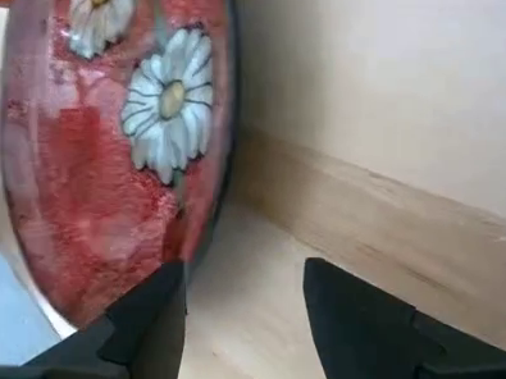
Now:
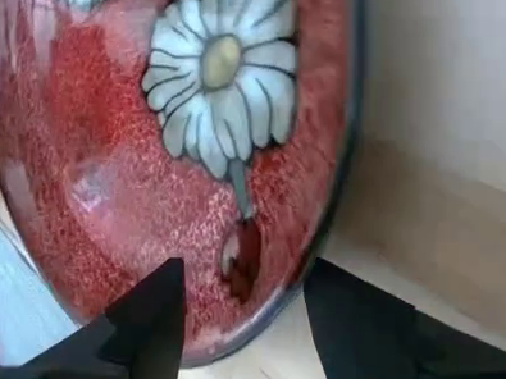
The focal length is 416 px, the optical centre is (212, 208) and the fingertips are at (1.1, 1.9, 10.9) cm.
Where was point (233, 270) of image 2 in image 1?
[166, 251]
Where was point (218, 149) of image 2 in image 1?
[167, 162]
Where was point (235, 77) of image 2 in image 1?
[180, 110]
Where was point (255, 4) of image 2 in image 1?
[194, 60]
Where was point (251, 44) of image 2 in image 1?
[190, 87]
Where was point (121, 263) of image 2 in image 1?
[95, 259]
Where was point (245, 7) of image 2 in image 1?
[188, 62]
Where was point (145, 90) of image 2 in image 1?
[122, 119]
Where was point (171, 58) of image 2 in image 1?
[141, 96]
